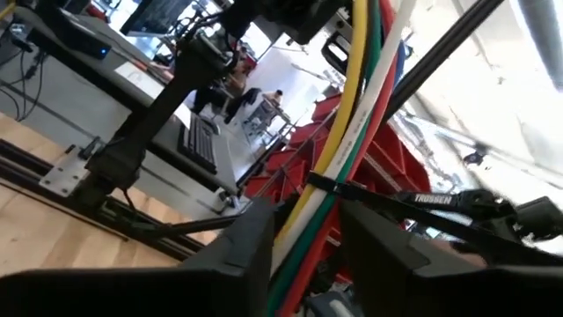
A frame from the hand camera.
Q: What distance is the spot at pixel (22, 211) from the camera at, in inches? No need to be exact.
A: 19 in
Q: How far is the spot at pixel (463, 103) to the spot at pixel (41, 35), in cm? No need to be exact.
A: 429 cm
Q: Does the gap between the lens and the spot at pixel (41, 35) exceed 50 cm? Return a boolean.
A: true
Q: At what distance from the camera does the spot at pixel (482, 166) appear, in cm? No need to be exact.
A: 404 cm
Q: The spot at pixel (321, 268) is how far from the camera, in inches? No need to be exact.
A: 31 in
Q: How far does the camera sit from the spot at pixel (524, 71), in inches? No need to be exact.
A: 110 in
